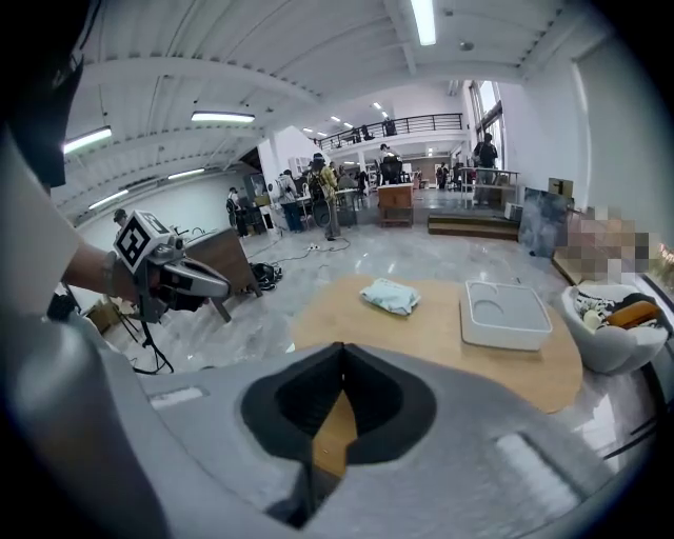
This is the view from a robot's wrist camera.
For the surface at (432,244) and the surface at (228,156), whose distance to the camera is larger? surface at (228,156)
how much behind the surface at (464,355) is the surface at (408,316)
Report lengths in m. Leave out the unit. 0.18
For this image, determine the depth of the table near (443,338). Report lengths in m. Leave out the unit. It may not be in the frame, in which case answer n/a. 0.41
